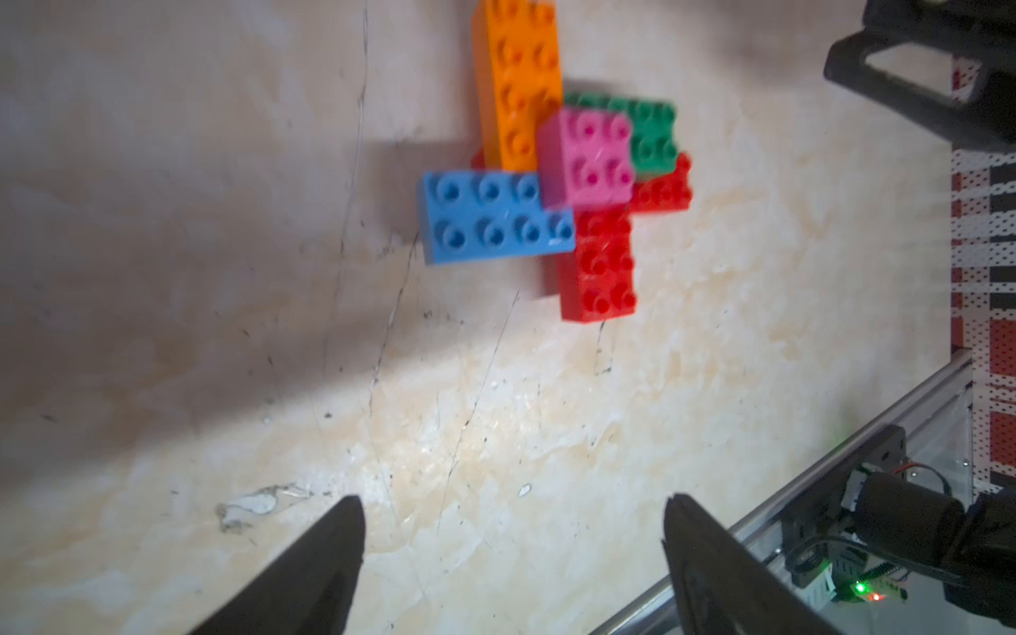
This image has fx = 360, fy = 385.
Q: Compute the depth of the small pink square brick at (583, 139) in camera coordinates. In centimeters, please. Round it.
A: Roughly 13 centimeters
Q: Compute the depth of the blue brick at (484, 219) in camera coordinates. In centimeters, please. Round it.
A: Roughly 14 centimeters
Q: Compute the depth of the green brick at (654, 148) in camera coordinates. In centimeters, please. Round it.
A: Roughly 17 centimeters
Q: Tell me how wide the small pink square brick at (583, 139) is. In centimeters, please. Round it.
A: Roughly 4 centimeters
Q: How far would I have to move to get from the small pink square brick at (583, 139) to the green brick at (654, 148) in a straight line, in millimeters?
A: Roughly 55 millimeters
